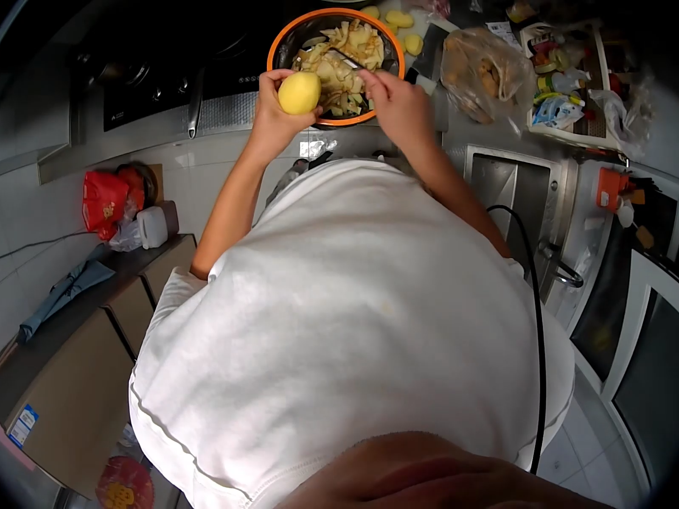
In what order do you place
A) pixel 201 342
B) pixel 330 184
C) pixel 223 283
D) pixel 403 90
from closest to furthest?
pixel 201 342 < pixel 223 283 < pixel 403 90 < pixel 330 184

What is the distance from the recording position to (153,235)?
125.4cm

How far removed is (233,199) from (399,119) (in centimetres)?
26.3

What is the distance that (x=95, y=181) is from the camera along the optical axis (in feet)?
3.000

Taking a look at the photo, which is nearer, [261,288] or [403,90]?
[261,288]

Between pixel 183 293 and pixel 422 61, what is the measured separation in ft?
2.559

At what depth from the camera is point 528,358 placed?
0.579ft

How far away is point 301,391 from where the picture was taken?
16.8 centimetres

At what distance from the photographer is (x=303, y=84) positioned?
28.7 centimetres

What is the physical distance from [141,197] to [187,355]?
1543mm

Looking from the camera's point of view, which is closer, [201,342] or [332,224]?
[201,342]

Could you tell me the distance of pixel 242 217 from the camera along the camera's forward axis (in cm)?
38.1

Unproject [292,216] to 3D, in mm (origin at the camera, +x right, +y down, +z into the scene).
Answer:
(-59, -48, 326)

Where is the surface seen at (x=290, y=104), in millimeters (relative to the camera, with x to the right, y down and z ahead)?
(-65, -202, 306)

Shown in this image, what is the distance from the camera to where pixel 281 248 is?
264mm

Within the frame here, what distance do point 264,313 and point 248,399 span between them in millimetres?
79

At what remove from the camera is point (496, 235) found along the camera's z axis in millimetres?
378

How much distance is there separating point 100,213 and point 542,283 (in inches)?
86.22

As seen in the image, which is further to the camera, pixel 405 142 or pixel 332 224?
pixel 405 142

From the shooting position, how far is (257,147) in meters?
0.334

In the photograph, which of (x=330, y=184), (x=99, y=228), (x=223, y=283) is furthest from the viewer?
(x=99, y=228)

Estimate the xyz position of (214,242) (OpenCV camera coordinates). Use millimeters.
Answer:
(-195, -19, 378)

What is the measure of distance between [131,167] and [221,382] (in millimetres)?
1630
